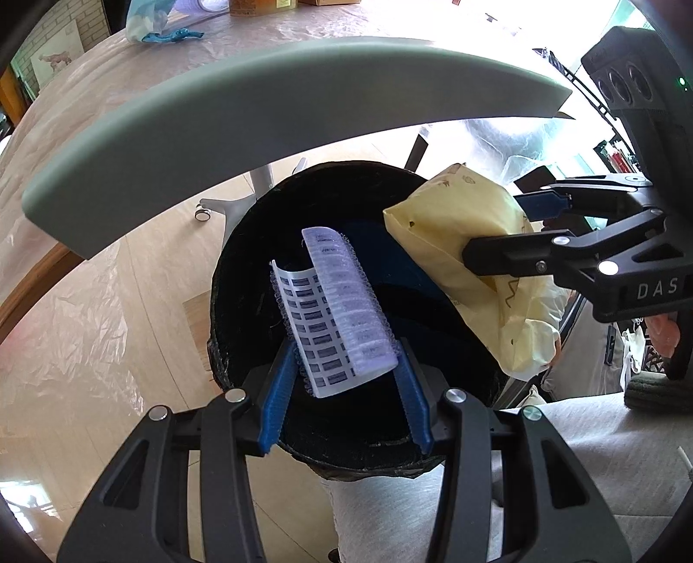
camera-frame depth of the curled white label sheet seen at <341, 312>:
101 millimetres
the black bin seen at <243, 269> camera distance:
181 millimetres
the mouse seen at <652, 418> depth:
no mouse visible
